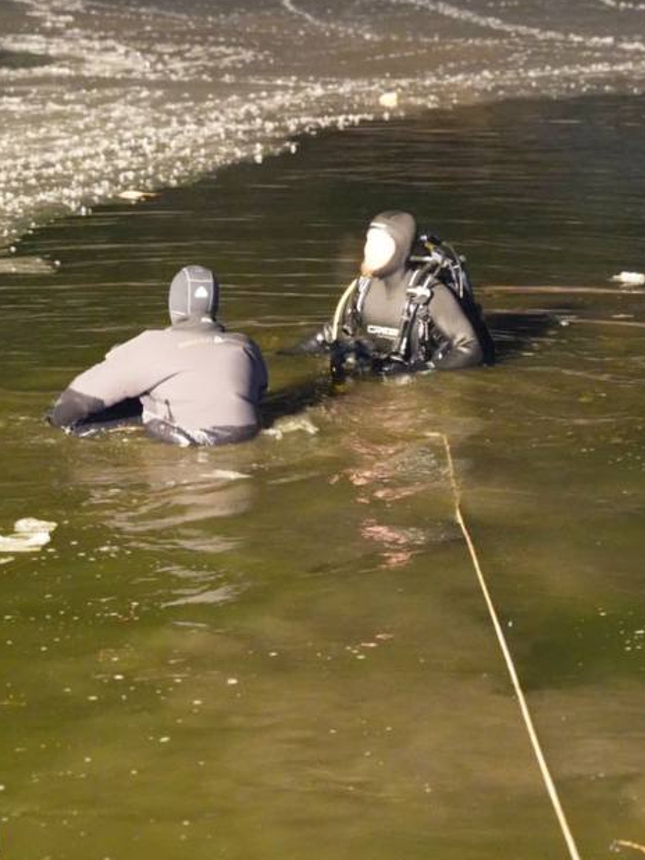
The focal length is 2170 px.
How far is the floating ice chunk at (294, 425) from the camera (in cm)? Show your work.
Edges: (261, 433), (319, 427)
Physical span ~ 22.0 cm
Span in pixels = sqrt((319 - 261)**2 + (433 - 427)**2) = 58 px
Depth = focal length * physical span / span in pixels = 2170 * 22.0 / 58 = 823.1 cm
